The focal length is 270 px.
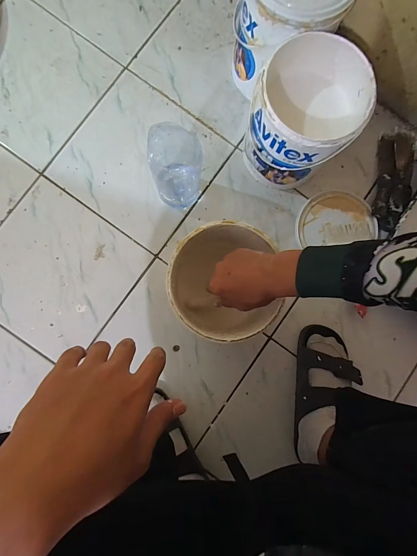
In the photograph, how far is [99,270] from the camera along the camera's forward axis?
0.583 metres

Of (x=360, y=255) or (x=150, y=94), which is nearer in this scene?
(x=360, y=255)

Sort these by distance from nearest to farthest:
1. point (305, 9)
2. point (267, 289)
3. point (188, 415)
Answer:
point (267, 289), point (305, 9), point (188, 415)

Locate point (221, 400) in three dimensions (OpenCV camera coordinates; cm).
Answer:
(2.8, 26.0, 58.3)

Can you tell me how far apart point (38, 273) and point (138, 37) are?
1.874 feet

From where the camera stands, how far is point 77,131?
598 mm

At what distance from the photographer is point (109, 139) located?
599 millimetres

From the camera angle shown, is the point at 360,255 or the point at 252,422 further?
the point at 252,422

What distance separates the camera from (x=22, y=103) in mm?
597

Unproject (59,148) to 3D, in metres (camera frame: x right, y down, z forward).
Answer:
(-0.324, -0.280, 0.593)

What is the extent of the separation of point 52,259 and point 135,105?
1.256ft

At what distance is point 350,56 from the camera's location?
0.448 meters

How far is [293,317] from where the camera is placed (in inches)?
23.35

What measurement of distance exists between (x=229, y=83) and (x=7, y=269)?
630 millimetres

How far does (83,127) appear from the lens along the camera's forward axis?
23.61 inches

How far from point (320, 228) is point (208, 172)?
27.7cm

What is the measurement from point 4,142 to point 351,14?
76.4cm

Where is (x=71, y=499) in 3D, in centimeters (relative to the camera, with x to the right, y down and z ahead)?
(-7.3, 11.9, 14.7)

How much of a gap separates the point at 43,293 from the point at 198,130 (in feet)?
1.596

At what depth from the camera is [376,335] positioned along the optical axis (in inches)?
23.84

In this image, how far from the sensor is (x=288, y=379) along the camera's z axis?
1.921 ft

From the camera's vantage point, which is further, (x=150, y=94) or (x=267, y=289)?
(x=150, y=94)

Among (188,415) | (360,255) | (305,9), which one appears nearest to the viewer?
(360,255)
